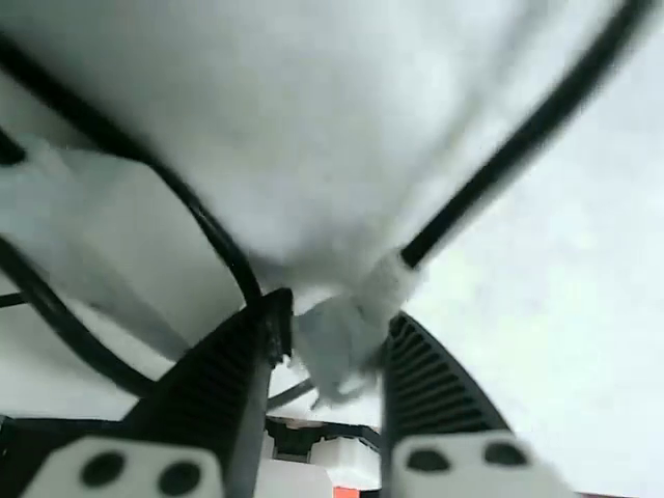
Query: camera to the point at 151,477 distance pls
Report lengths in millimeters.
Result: about 69 millimeters
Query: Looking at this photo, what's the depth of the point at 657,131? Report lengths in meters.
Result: about 0.071 meters
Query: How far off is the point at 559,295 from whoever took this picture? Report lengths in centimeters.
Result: about 11.1 centimeters
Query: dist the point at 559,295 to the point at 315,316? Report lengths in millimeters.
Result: about 58 millimeters
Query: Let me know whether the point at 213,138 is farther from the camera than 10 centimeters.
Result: nope
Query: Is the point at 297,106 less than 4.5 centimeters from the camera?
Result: nope
